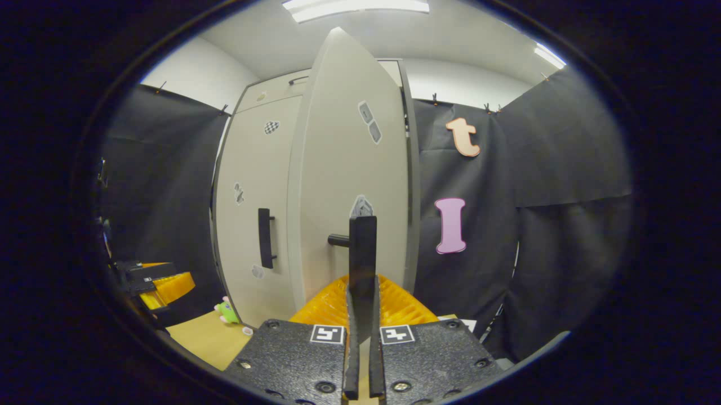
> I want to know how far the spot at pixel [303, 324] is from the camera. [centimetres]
Around 6.8 centimetres.
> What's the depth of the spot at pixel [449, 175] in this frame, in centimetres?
Around 84.9 centimetres.
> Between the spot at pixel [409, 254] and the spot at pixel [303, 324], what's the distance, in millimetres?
Around 283 millimetres.
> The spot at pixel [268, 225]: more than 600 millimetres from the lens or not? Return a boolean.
False
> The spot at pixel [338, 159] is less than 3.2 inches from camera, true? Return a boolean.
False
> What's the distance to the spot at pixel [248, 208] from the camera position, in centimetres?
Around 37.8 centimetres.
